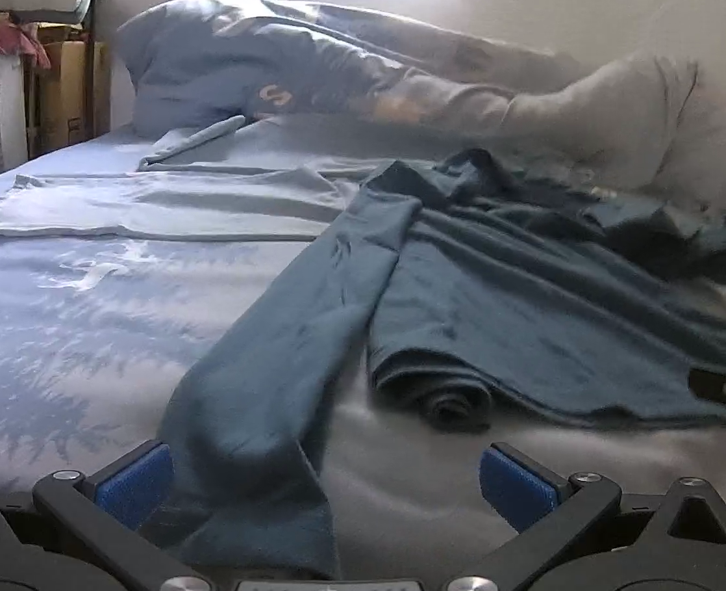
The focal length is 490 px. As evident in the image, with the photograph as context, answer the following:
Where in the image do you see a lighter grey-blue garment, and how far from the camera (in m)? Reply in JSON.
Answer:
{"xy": [134, 213], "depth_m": 0.443}

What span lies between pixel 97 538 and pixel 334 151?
762 mm

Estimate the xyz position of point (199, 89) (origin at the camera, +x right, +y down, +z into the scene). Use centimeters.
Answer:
(-31.2, -40.8, 85.3)

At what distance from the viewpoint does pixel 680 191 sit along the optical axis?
100.8 centimetres

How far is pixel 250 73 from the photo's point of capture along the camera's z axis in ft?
2.747

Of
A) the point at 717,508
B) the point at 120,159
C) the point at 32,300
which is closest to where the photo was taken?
the point at 717,508

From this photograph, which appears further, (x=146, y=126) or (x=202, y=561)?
(x=146, y=126)

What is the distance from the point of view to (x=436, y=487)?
0.615ft

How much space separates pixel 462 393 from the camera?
0.216 metres

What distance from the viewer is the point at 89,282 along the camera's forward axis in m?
0.308

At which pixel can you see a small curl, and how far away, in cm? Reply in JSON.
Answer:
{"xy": [452, 402], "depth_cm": 21.1}

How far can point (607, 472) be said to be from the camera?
20.2 cm

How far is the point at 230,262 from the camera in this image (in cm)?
35.4

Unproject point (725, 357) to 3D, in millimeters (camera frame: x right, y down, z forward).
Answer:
(275, 40, 290)

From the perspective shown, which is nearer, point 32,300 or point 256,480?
point 256,480

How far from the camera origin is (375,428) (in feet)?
0.689

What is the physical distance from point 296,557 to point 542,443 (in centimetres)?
13.0

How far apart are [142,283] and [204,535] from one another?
0.210 meters

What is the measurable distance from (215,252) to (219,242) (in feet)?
0.069
